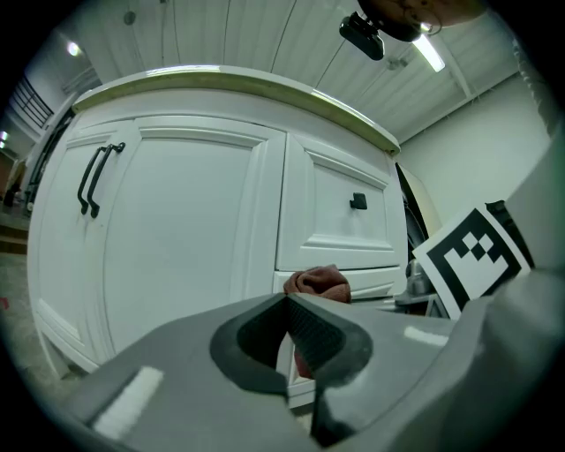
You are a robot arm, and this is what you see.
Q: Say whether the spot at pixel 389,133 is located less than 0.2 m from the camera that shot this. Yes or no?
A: no
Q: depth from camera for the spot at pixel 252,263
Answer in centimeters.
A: It's about 15.7 cm away.
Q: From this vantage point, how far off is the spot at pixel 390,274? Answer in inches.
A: Somewhere near 9.0 in.
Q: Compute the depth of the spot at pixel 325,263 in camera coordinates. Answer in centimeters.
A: Looks like 18.6 cm.
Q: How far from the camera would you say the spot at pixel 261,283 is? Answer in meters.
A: It's roughly 0.155 m from the lens.
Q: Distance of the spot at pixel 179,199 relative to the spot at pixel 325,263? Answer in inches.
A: Best guess: 8.7 in.
